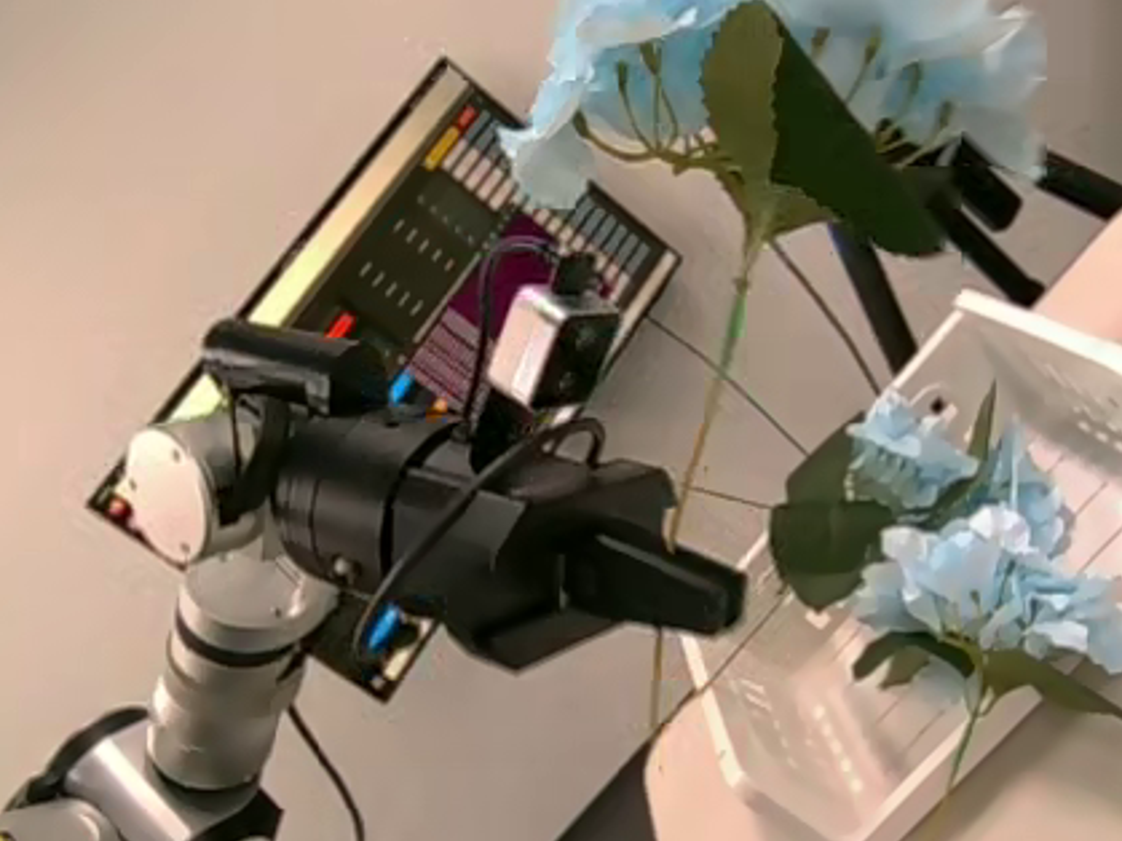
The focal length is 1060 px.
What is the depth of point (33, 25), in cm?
210.4
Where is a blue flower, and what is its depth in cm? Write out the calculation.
Pixel: (898, 459)
Endpoints: (862, 422), (938, 498)
Apparent size = sqrt((938 - 862)**2 + (498 - 422)**2) = 107 px
Actual size ~ 7.6 cm
Depth = focal length * actual size / apparent size = 1060 * 7.6 / 107 = 75.3 cm
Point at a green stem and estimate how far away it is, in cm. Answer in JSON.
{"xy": [978, 708], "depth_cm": 65.6}
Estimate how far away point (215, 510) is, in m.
0.445
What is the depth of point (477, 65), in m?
2.204
